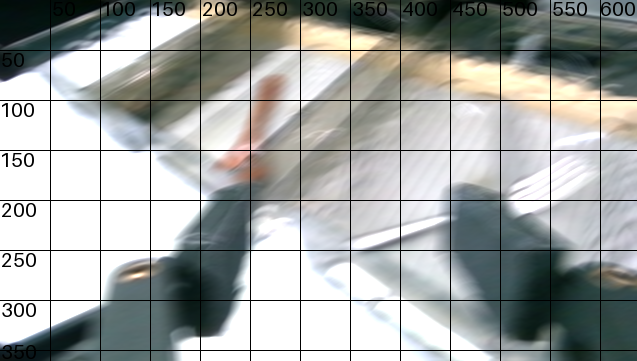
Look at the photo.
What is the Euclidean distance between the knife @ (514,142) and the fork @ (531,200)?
0.061 metres

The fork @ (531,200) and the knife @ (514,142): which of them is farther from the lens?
The knife

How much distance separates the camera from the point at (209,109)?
0.332 metres

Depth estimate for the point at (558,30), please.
0.256 metres

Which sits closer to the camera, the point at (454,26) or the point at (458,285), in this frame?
The point at (458,285)

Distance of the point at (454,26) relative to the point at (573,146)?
0.140 metres

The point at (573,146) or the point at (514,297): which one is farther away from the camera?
The point at (573,146)

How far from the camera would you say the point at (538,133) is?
0.276 metres

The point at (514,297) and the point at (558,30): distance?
0.278 metres

